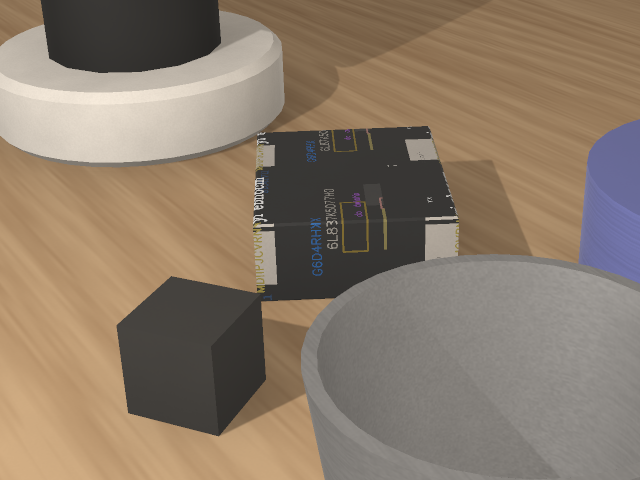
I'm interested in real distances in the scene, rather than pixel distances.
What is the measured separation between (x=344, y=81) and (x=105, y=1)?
14.7 centimetres

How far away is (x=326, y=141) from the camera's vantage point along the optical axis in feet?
1.429

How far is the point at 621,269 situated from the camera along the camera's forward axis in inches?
13.51

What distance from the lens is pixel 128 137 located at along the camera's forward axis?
485mm

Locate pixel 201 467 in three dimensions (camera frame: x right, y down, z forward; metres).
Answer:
(-0.033, 0.063, 0.308)

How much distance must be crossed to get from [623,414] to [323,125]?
320 millimetres

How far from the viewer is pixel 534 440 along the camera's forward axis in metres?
0.249

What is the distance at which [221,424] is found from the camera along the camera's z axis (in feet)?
1.050

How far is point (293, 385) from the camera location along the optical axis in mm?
341

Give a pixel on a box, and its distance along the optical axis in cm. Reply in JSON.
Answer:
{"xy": [347, 208], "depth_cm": 38.2}

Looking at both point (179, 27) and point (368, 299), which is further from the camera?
point (179, 27)

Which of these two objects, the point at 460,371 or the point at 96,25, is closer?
the point at 460,371

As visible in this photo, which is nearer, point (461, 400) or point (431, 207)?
point (461, 400)

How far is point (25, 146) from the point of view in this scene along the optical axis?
0.503m

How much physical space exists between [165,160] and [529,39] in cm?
25.2

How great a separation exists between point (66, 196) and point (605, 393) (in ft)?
0.957

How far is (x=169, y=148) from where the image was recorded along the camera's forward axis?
490mm

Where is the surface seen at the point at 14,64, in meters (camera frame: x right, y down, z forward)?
(-0.141, -0.081, 0.517)
